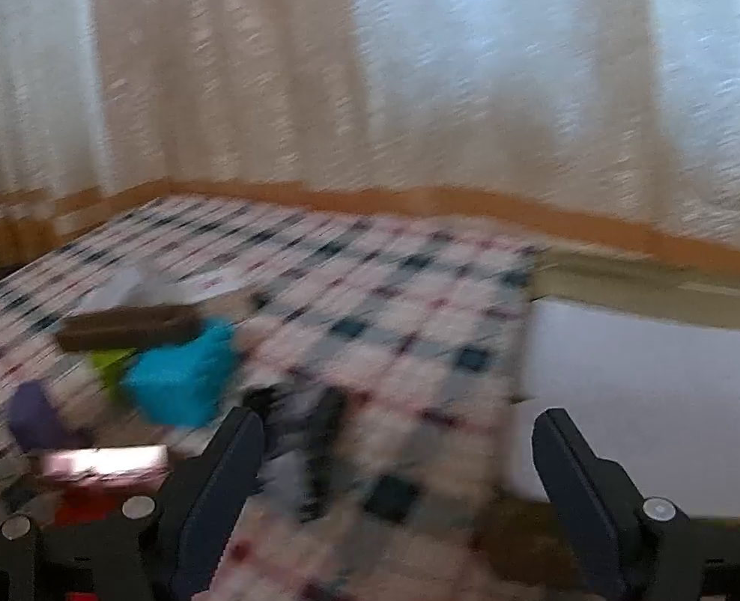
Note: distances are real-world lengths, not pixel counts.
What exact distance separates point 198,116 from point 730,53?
0.578 m

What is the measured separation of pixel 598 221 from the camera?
14.71 inches

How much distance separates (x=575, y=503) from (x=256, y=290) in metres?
0.312

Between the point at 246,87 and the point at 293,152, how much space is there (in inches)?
3.87

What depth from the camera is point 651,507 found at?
0.072m

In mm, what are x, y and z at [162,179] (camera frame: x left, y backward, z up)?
(310, -617, 178)

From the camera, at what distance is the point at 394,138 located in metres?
0.426

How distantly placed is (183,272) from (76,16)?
49.0 centimetres

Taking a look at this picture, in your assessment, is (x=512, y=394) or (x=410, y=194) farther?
(x=410, y=194)

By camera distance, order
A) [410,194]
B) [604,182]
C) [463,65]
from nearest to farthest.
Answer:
[604,182] → [463,65] → [410,194]

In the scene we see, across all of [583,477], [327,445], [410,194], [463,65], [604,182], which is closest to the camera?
[583,477]

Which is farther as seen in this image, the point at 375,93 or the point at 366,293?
the point at 375,93

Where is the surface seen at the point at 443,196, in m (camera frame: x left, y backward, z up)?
(-0.074, -0.455, 0.106)

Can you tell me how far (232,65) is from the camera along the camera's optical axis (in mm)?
468

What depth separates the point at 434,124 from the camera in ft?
1.370

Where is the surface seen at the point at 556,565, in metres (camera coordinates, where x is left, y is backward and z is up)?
(-0.071, -0.146, -0.104)

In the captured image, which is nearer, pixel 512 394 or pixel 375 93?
pixel 512 394

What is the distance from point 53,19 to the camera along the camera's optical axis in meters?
0.511

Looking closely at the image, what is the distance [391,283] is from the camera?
1.179ft

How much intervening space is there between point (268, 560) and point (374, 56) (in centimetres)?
39.8

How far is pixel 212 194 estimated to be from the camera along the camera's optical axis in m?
0.587

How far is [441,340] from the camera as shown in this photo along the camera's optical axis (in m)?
0.291

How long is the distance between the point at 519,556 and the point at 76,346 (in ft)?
0.850
